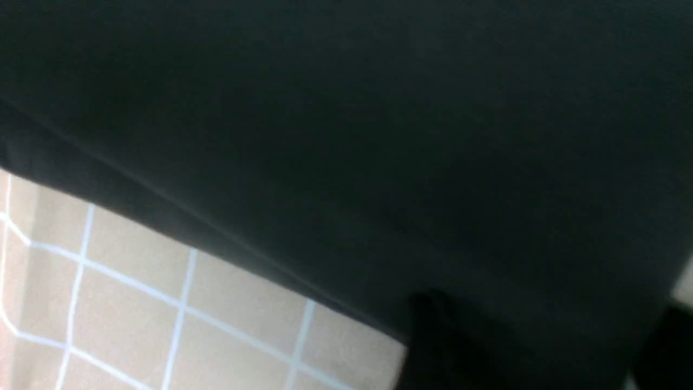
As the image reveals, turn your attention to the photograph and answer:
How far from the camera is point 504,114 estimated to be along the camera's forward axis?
0.12 metres

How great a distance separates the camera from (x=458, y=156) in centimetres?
12.2

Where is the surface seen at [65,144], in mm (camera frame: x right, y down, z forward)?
(-104, -21, 177)

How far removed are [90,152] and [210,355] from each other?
8.2cm

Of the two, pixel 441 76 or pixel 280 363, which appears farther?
pixel 280 363

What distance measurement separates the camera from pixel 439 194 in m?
0.12

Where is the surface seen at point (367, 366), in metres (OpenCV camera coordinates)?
(0.003, 0.048, 0.146)

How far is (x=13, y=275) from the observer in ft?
0.68

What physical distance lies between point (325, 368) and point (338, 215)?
5.1 cm

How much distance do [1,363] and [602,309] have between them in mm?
246

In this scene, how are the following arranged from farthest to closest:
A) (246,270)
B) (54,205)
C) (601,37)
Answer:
1. (54,205)
2. (246,270)
3. (601,37)

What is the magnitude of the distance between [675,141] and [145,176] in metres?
0.15

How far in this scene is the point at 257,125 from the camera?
0.467 feet

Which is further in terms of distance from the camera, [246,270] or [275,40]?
[246,270]

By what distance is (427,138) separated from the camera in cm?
12.4

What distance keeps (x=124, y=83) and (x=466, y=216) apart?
0.382 ft

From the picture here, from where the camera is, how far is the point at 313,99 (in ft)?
0.44

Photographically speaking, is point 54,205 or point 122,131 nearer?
point 122,131

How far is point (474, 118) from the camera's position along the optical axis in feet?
0.39

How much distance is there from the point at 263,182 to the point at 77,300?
10.5cm

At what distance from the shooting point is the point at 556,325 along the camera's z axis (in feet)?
0.38

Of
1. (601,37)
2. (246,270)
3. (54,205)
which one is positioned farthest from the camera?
(54,205)

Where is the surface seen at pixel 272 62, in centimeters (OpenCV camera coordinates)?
(-2.4, -4.0, 13.8)
